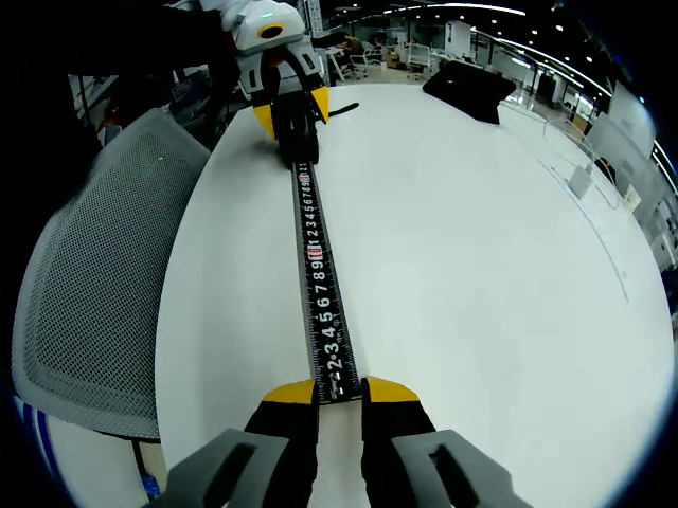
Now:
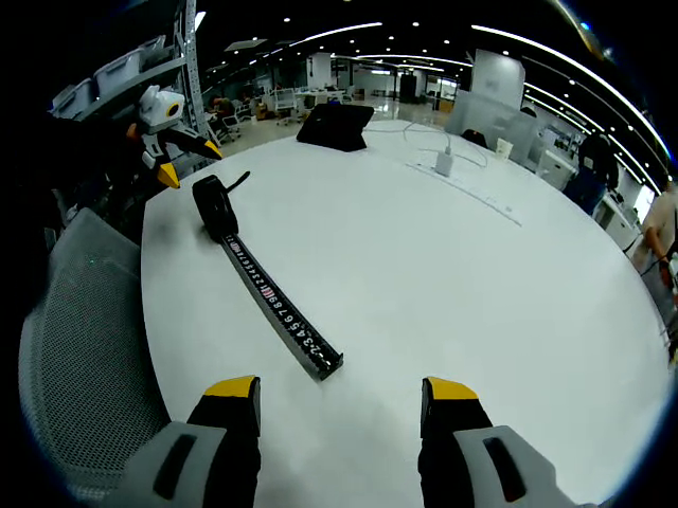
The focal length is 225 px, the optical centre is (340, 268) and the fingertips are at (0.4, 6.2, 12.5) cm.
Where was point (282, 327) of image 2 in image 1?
[309, 310]
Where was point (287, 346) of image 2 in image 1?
[305, 335]
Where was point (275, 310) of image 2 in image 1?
[312, 282]
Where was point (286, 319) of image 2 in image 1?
[320, 301]
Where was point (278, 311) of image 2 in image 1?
[314, 285]
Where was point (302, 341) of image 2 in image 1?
[324, 344]
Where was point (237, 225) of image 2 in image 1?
[318, 155]
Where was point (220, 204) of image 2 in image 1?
[300, 123]
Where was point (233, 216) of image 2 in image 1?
[314, 141]
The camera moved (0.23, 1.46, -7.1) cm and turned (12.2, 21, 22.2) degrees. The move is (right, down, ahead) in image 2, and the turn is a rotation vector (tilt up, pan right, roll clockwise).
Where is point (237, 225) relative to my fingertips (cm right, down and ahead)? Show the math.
In image 1: (318, 155)
Lens distortion: too large to triangulate
Depth by eye ≈ 29.0 cm
Right of the camera ≈ -14.5 cm
Down from the camera ≈ -6.0 cm
Offset = (right, down, depth) - fingertips = (-14.5, -6.0, 29.0) - (0.4, 6.2, 12.5) = (-14.9, -12.2, 16.5) cm
Is that point where the fingertips would close? no
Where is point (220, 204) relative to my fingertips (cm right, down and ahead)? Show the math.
In image 1: (300, 123)
Lens distortion: too large to triangulate
Depth by eye ≈ 27.0 cm
Right of the camera ≈ -16.5 cm
Down from the camera ≈ -8.8 cm
Offset = (right, down, depth) - fingertips = (-16.5, -8.8, 27.0) - (0.4, 6.2, 12.5) = (-16.9, -15.0, 14.5) cm
Is that point where the fingertips would close? no
